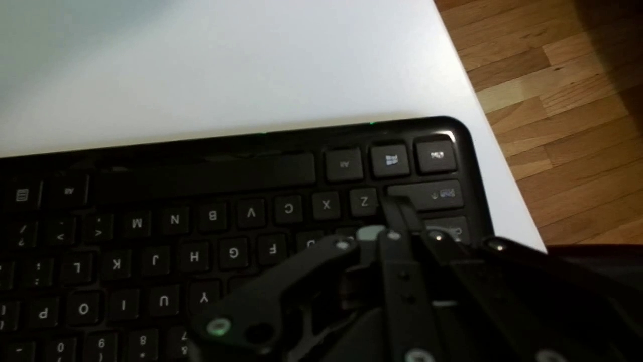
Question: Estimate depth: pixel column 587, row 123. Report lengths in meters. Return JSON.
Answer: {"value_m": 0.961}

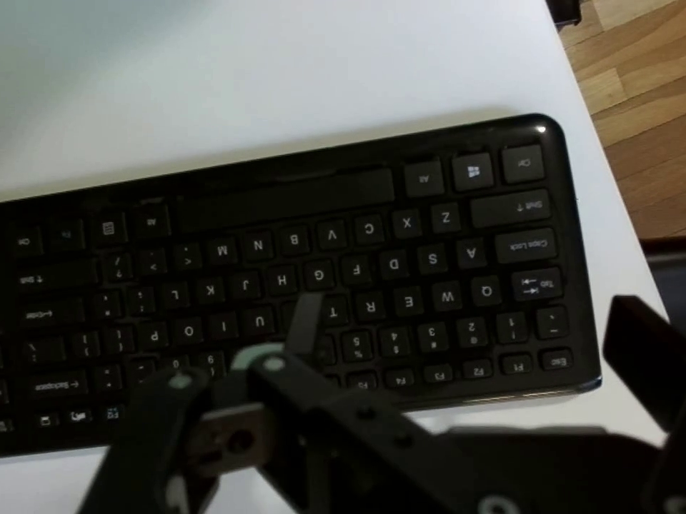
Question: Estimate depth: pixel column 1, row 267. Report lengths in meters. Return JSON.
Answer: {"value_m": 0.289}

